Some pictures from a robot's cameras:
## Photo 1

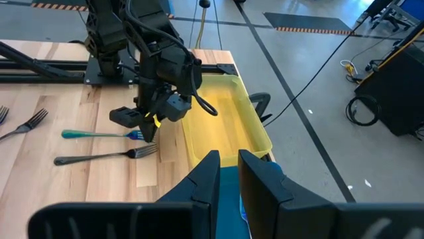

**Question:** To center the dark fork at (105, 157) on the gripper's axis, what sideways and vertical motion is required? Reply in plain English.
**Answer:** Getting the TCP in line with the dark fork at (105, 157) takes 24 cm to the left and 18 cm down.

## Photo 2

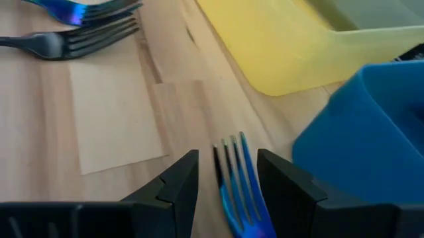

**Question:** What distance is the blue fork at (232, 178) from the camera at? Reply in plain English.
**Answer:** The depth at the blue fork at (232, 178) is 12 cm.

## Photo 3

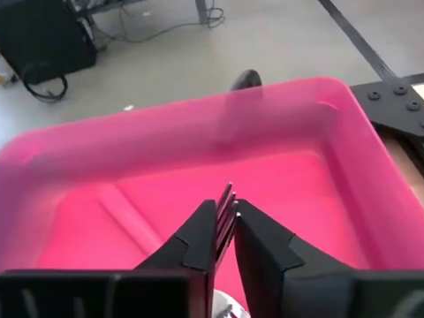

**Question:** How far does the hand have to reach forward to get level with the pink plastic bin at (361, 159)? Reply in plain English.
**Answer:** Measured along the approach axis, the fingertips are short of the pink plastic bin at (361, 159) by 6 cm.

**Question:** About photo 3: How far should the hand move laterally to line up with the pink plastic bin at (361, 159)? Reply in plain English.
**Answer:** The lateral offset of the pink plastic bin at (361, 159) from the gripper fingertips is 8 cm to the right.

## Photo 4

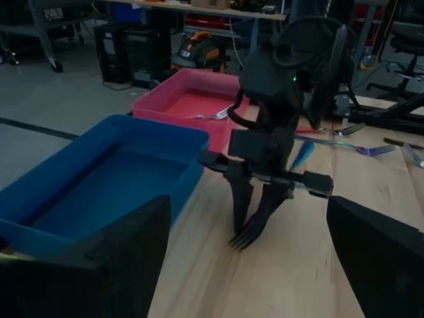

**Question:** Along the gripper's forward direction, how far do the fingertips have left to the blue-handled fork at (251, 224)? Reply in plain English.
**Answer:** Along where the gripper points, the separation between its tips and the blue-handled fork at (251, 224) is 23 cm.

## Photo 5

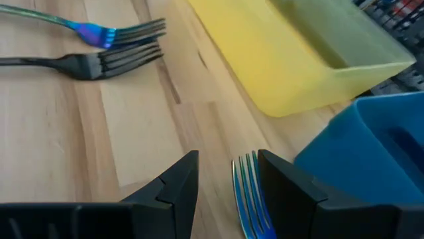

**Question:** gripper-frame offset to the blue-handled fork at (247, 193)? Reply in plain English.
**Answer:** Measured from the fingertips in the gripper frame, the blue-handled fork at (247, 193) lies 1 cm to the right, 3 cm down and 1 cm forward.

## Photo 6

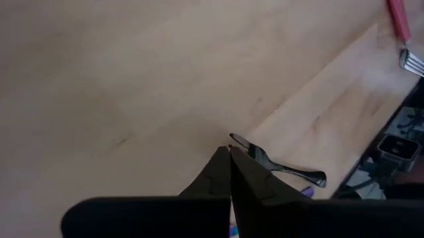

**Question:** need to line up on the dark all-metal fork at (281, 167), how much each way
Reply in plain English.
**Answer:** Along its own axes, the gripper should go toward the dark all-metal fork at (281, 167) by 5 cm to the right and 6 cm down.

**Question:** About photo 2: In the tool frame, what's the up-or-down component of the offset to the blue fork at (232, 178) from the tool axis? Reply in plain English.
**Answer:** The gripper's vertical error to the blue fork at (232, 178), expressed in its own frame, is 2 cm down.

